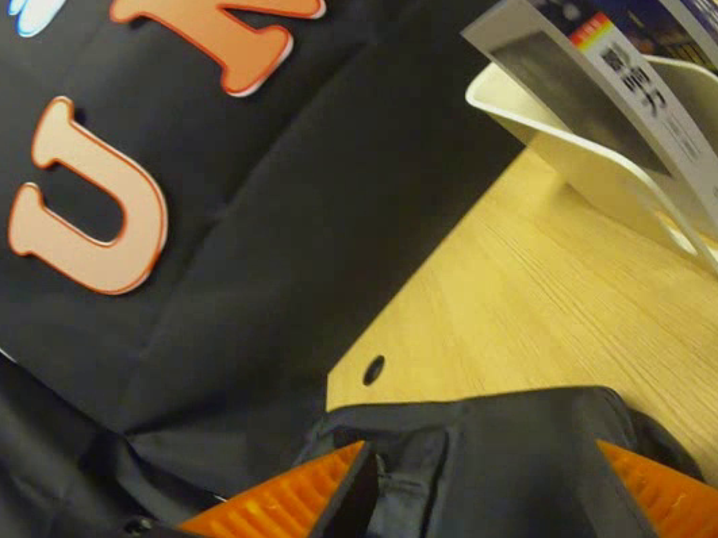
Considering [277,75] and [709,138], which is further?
[277,75]

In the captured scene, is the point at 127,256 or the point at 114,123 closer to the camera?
the point at 114,123

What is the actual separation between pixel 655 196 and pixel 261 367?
0.766 m

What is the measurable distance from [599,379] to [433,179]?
1.490 ft

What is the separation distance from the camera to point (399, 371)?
586mm

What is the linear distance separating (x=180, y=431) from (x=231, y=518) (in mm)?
975

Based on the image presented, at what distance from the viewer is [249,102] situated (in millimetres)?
569

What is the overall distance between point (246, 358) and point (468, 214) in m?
0.514

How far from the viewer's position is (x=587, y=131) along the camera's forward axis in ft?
0.980

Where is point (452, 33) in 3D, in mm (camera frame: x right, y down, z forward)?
(114, -393, 535)

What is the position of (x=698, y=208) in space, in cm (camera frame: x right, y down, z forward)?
(22.6, -5.0, 22.3)

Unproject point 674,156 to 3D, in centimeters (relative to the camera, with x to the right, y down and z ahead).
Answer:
(18.6, -8.2, 20.2)

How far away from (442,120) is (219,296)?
49.4cm

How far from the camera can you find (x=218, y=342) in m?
0.785

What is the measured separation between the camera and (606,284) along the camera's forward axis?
34.3 centimetres

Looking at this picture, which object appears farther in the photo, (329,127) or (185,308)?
(185,308)

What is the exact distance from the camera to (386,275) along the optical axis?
735mm

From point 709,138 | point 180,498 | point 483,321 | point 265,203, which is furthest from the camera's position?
point 180,498

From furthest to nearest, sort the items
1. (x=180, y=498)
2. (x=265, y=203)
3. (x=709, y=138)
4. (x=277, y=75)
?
(x=180, y=498) → (x=265, y=203) → (x=277, y=75) → (x=709, y=138)

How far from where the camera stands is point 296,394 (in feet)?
2.866

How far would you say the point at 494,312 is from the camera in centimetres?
47.1

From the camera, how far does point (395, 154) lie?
62.9 cm

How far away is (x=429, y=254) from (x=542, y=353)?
379mm
